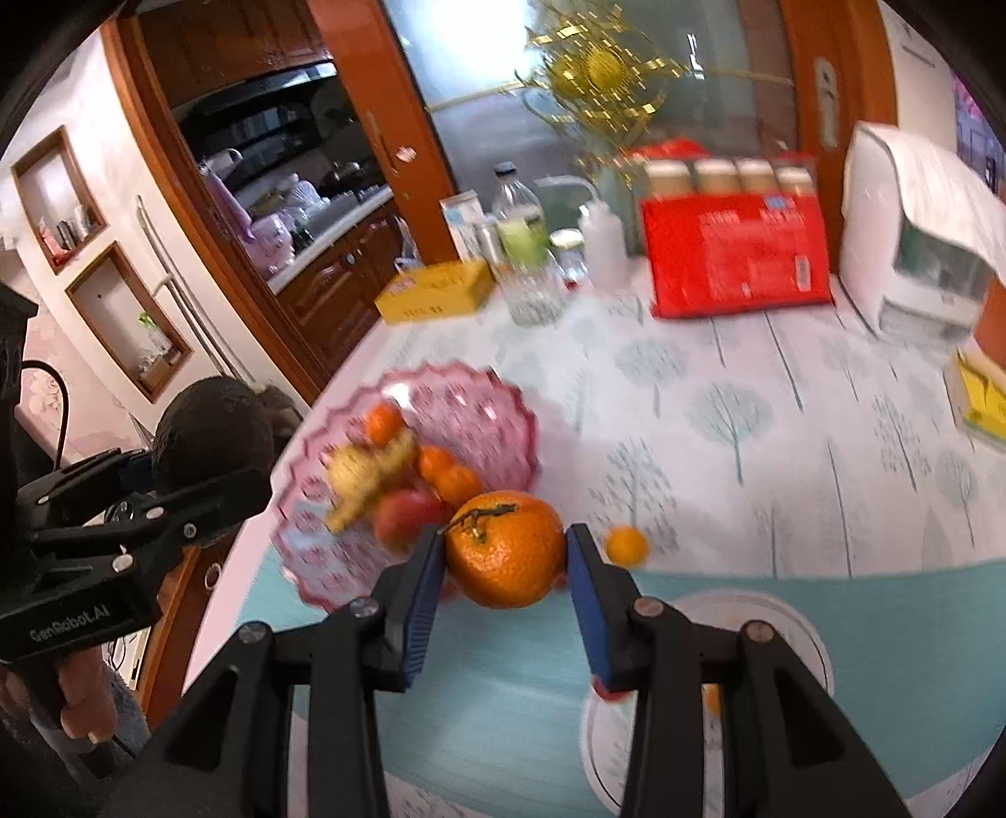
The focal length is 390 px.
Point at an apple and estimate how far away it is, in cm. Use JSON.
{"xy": [400, 515], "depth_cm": 30.4}
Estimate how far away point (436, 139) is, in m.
0.518
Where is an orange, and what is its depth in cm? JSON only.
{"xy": [504, 560], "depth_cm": 10.5}
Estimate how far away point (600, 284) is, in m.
0.539
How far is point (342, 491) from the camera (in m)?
0.352
